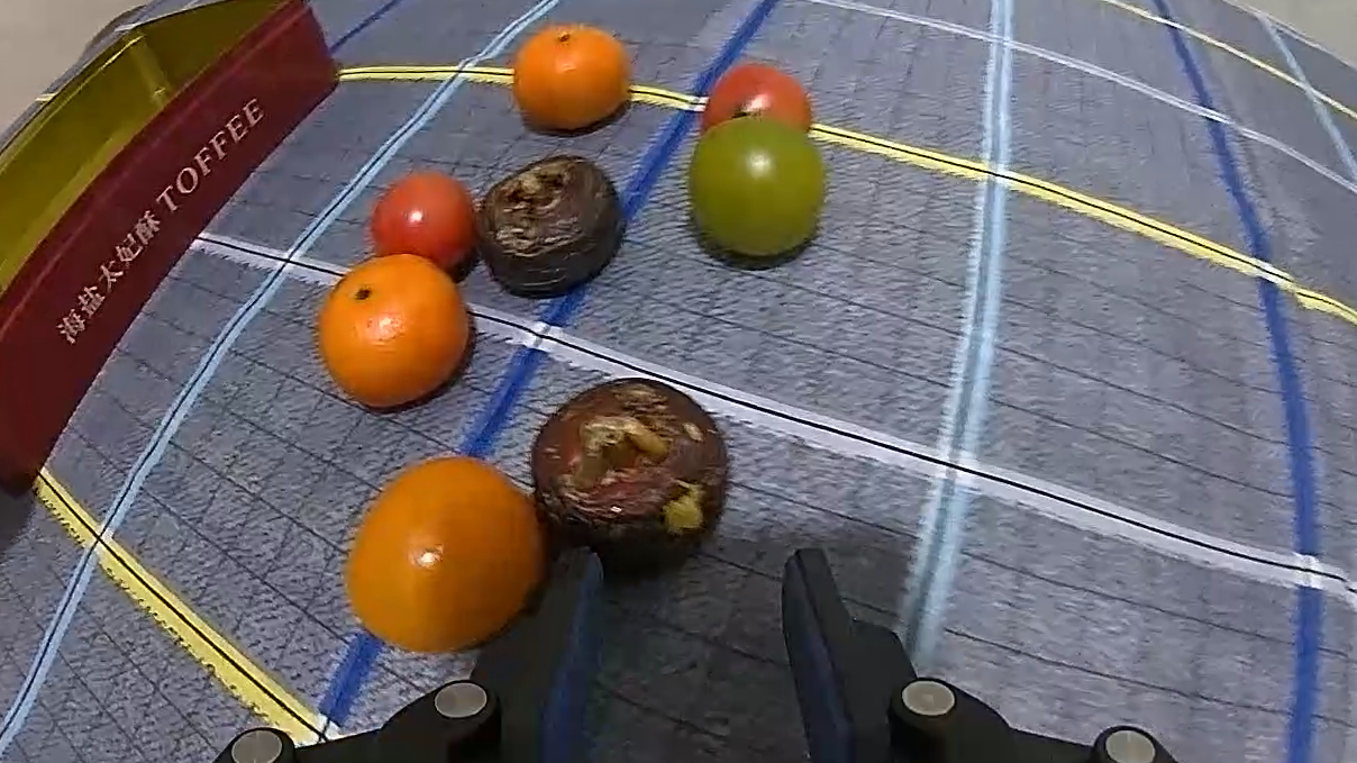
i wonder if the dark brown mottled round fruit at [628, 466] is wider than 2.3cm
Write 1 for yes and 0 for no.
1

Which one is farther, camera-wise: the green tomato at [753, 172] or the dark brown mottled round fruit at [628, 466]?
green tomato

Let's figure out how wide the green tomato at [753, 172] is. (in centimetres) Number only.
3.3

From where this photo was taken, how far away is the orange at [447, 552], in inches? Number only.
4.3

